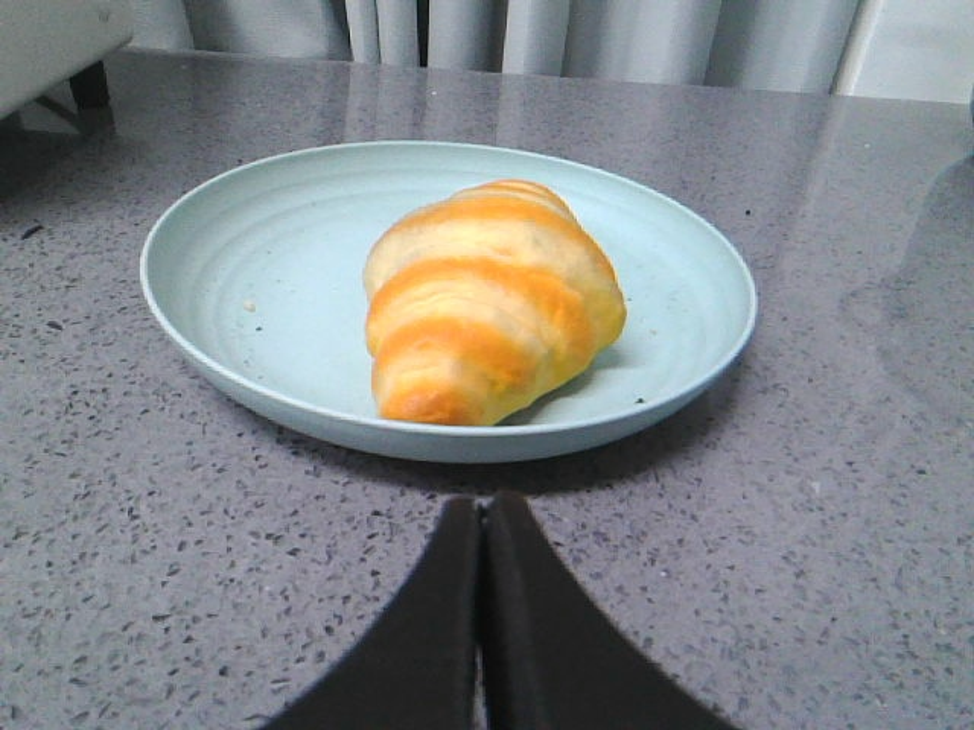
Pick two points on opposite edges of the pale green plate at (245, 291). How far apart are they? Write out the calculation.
Physical size ≈ 17.9 cm
Opposite edges: (142, 284), (755, 321)
Size in pixels = sqrt((755 - 142)^2 + (321 - 284)^2) = 614 px
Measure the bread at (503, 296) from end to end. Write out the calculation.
Physical size ≈ 7.8 cm
Opposite edges: (368, 351), (608, 255)
Size in pixels = sqrt((608 - 368)^2 + (351 - 255)^2) = 258 px
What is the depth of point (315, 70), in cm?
51.5
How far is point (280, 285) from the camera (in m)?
0.269
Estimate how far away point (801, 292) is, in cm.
30.8
